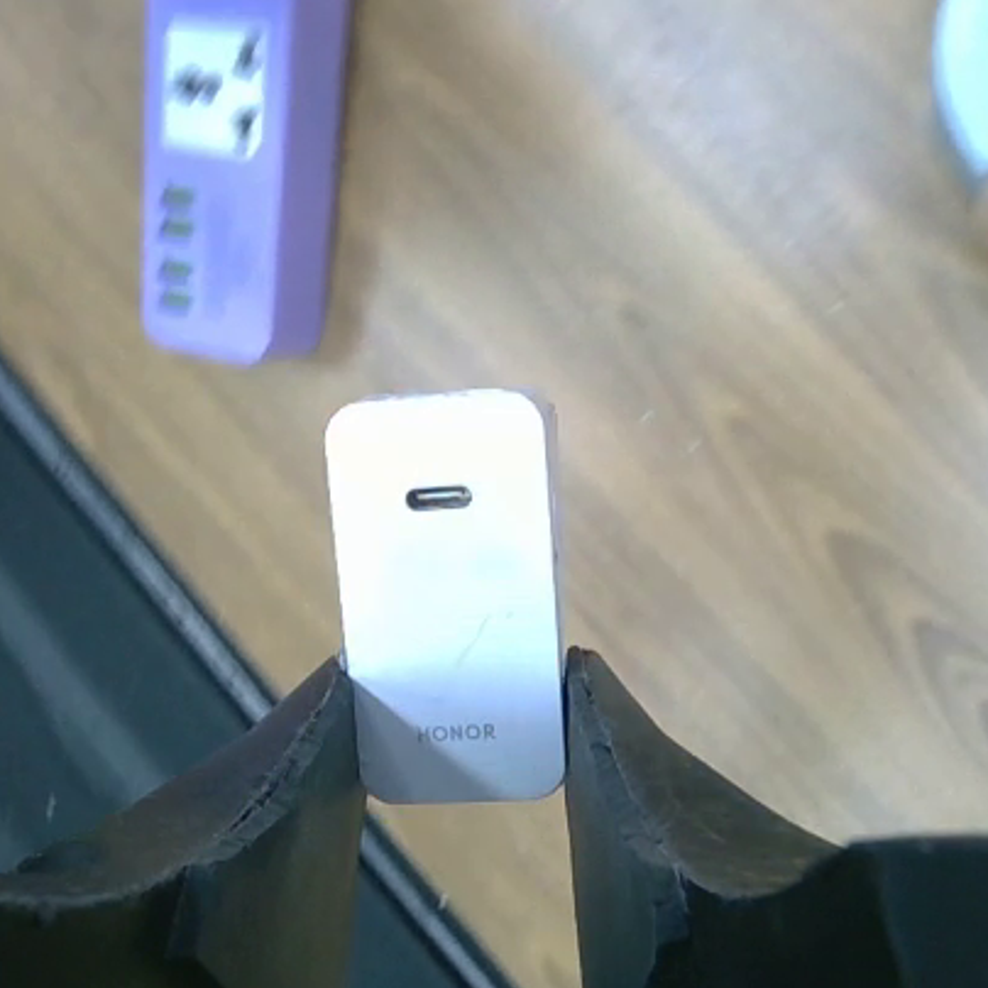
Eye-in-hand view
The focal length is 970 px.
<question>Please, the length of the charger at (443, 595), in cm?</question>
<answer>Around 5.5 cm, longest side.</answer>
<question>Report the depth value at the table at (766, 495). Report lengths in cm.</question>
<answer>Maybe 28.5 cm.</answer>
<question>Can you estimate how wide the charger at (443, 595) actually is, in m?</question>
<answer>roughly 0.029 m</answer>
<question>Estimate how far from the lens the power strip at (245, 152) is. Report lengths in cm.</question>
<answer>It's roughly 28.4 cm from the lens.</answer>
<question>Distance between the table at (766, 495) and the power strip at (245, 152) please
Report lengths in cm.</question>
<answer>They're about 18.4 cm apart.</answer>
